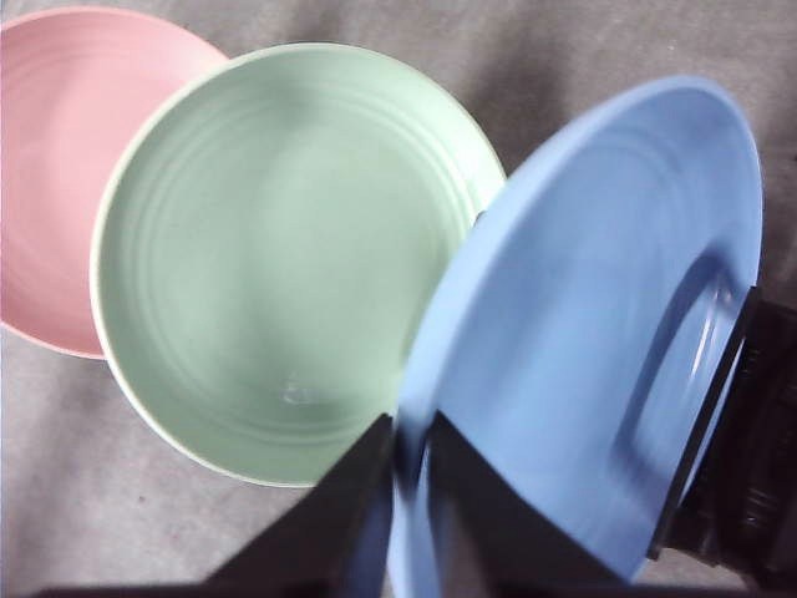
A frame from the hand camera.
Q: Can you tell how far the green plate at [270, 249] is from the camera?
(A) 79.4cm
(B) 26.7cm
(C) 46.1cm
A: (B)
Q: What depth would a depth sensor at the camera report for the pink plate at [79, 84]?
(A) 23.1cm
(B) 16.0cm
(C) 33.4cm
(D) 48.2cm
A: (C)
